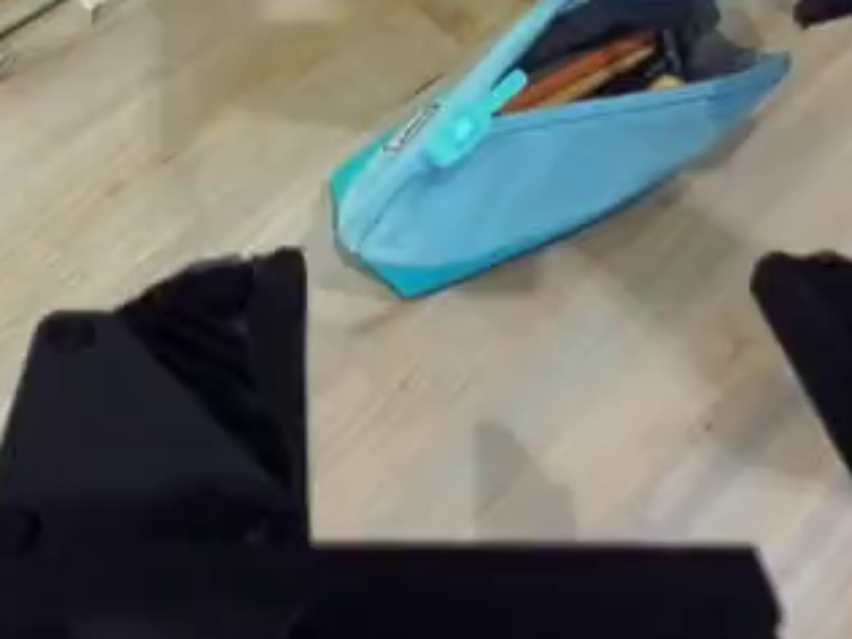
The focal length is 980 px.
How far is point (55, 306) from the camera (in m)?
0.475
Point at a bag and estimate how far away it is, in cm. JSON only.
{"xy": [483, 181], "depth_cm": 43.3}
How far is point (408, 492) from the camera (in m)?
0.453
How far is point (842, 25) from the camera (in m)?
0.581
